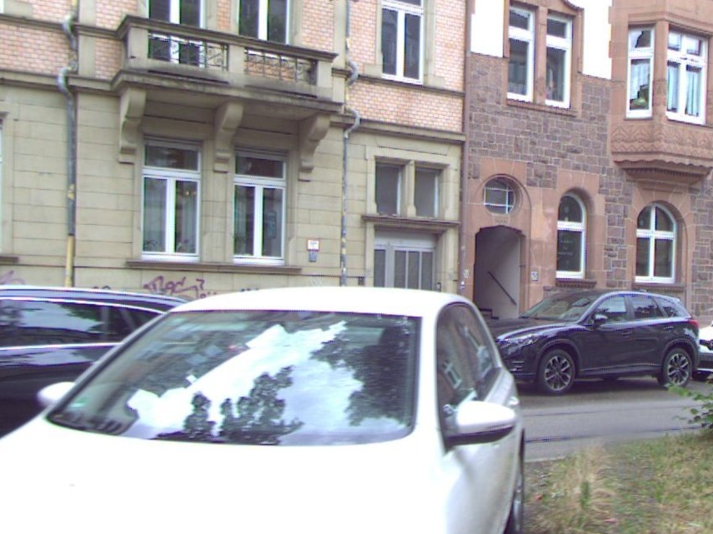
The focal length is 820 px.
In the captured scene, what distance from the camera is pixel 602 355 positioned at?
517 inches

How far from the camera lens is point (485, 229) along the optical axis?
19.3m

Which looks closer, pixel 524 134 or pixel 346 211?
pixel 346 211

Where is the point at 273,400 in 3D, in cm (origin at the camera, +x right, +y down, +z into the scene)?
(-42, 66, 420)

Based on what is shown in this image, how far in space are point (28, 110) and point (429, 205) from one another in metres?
7.82

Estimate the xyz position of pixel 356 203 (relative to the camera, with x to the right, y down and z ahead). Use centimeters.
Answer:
(1, -118, 1616)

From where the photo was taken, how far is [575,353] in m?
12.9

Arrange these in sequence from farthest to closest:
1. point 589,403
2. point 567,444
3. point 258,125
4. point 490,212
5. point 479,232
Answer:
point 479,232, point 490,212, point 258,125, point 589,403, point 567,444

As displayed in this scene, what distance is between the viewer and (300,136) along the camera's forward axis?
49.8 ft

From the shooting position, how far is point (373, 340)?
3.81 metres

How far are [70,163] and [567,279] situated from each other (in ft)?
35.3

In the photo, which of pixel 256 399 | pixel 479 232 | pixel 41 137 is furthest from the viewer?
pixel 479 232

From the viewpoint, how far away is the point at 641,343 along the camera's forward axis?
537 inches

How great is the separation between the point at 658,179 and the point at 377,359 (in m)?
17.5

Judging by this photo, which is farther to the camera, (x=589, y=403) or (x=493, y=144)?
(x=493, y=144)

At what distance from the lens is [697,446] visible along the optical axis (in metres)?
6.77

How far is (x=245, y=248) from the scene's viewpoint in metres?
15.2

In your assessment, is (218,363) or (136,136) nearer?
(218,363)

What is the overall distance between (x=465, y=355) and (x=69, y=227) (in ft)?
36.5

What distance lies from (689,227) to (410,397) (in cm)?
1938

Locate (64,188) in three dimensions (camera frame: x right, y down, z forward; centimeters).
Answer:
(-471, -120, 1372)

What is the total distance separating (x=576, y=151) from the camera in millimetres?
18654

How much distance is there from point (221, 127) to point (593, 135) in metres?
8.96
